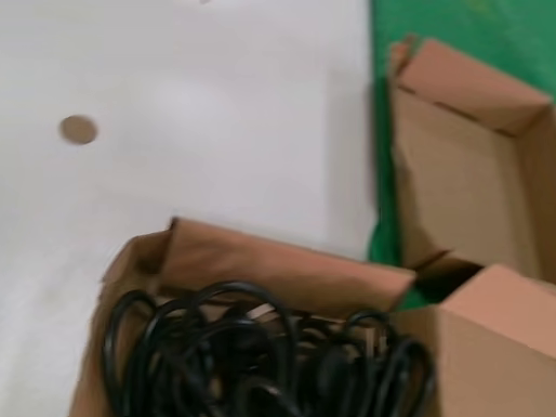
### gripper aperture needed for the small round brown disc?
~2.8 cm

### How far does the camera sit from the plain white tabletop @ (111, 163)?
~31.8 cm

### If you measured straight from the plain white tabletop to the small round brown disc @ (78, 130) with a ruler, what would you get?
~3.6 cm

